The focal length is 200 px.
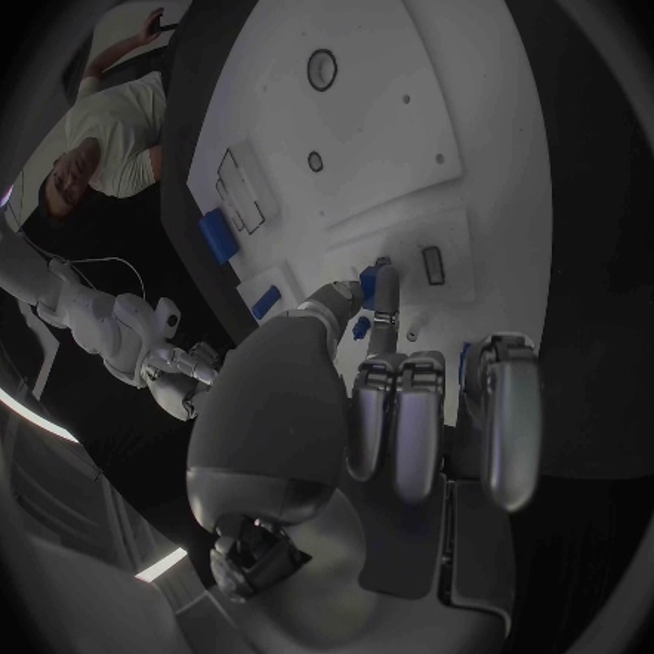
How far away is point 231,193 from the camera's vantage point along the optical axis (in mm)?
180

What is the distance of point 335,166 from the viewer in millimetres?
120

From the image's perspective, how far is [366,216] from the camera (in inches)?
5.36

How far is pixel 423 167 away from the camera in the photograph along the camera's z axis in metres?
0.089

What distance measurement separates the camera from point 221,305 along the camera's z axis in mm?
485

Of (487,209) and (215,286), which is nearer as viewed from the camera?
(487,209)

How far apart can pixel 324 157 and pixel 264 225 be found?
0.363 feet

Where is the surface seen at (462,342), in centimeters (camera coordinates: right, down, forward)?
(11.0, 1.0, 14.1)

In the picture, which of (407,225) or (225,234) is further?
(225,234)

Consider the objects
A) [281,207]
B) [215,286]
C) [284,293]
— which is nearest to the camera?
[281,207]

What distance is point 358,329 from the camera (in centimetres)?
19.0

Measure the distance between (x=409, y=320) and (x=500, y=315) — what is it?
7.6cm

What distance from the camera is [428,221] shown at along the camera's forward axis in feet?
0.347

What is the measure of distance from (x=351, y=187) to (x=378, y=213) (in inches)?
0.93

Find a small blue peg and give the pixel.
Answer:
(372, 284)

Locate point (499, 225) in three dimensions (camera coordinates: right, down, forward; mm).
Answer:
(98, -48, 84)

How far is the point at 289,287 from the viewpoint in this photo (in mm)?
225

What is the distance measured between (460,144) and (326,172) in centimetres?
8.8
